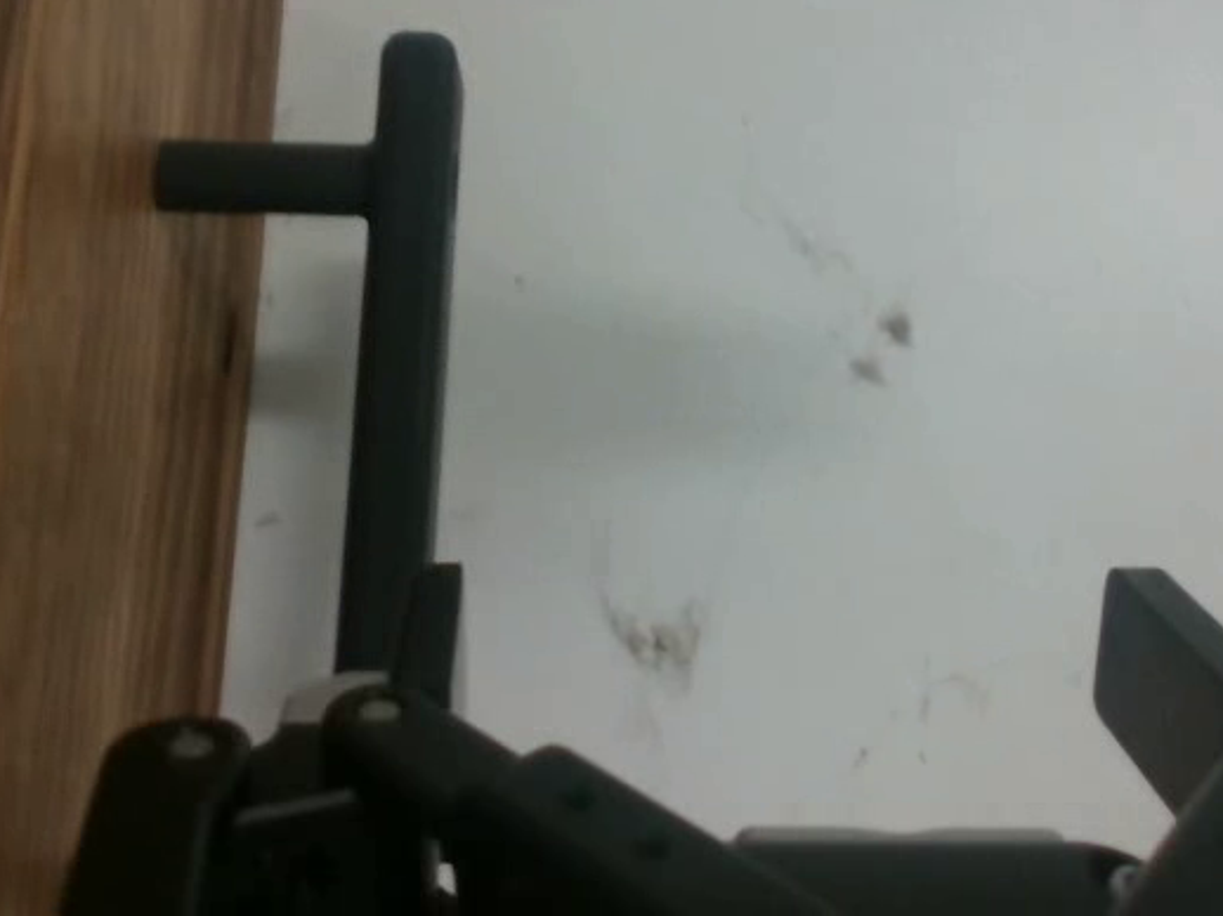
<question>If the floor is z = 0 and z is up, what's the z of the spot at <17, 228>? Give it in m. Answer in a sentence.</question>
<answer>The spot at <17, 228> is 0.119 m above the floor.</answer>
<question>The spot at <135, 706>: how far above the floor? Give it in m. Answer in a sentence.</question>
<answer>Relative to the floor, the height of the spot at <135, 706> is 0.053 m.</answer>
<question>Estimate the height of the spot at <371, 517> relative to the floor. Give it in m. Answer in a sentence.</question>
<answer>The spot at <371, 517> is 0.073 m above the floor.</answer>
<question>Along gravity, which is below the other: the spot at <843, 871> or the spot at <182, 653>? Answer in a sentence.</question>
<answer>The one that's lower is the spot at <182, 653>.</answer>
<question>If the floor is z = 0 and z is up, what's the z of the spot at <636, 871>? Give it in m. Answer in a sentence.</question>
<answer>Relative to the floor, the height of the spot at <636, 871> is 0.207 m.</answer>
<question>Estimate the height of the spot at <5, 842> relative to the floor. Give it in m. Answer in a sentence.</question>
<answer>Measured up from the floor, the spot at <5, 842> is at 0.099 m.</answer>
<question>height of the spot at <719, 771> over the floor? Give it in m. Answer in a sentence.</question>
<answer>Relative to the floor, the height of the spot at <719, 771> is 0.000 m.</answer>
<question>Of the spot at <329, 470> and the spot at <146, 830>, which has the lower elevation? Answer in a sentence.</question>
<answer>Of the spot at <329, 470> and the spot at <146, 830>, the spot at <329, 470> is lower.</answer>
